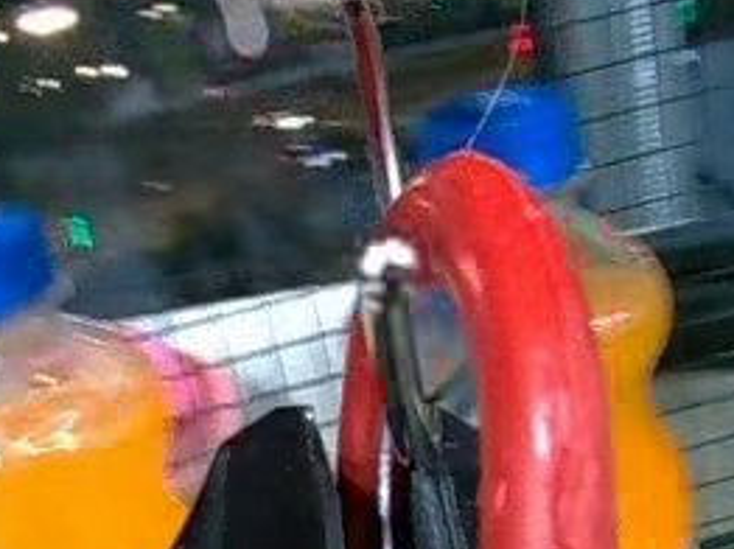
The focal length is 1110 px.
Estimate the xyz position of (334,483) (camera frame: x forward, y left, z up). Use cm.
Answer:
(8.1, 0.2, -1.5)

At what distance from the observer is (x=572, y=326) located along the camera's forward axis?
60 millimetres

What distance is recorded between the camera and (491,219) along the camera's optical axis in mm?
66

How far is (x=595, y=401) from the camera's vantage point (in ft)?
0.192

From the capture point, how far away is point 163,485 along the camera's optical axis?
228mm

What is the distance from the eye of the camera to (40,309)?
0.219m

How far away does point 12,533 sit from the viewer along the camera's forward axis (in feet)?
0.698

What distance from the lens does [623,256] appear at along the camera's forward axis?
233mm

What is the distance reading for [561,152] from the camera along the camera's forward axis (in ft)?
0.715

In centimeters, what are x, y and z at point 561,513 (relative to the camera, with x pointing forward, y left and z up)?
(5.6, -1.0, -1.2)

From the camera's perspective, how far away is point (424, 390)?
0.078 m
